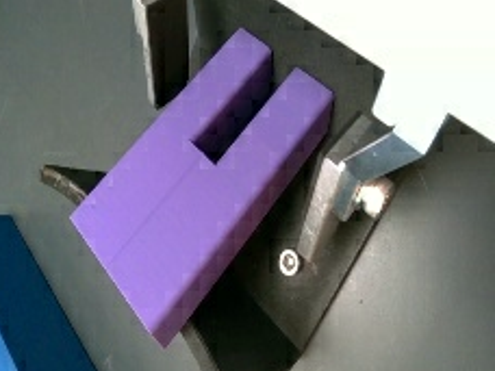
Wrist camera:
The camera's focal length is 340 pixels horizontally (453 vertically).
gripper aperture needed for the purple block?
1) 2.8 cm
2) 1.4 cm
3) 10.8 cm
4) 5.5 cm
4) 5.5 cm
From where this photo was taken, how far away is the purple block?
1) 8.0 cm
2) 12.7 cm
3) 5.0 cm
2) 12.7 cm
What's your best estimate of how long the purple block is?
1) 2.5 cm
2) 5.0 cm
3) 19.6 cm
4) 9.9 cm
4) 9.9 cm
